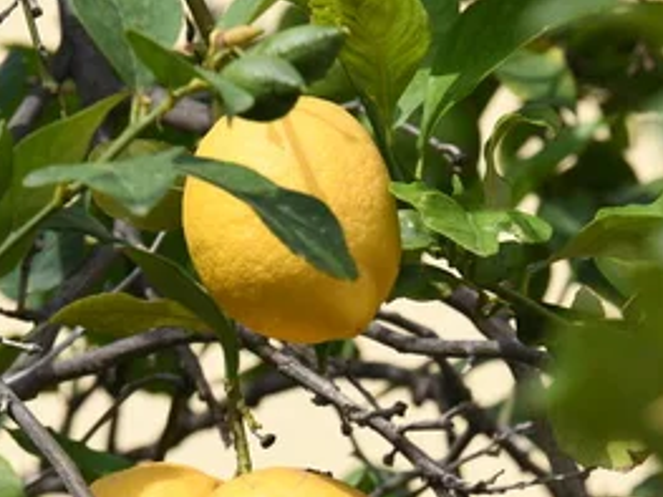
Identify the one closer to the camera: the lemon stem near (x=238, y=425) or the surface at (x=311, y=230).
The surface at (x=311, y=230) is nearer.
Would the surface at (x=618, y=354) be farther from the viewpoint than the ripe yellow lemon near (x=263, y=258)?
no
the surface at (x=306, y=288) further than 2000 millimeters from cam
no
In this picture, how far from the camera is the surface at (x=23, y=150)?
About 98.6 centimeters.
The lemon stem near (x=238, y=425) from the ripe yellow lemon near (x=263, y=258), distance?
About 12.6 centimeters, straight-line.
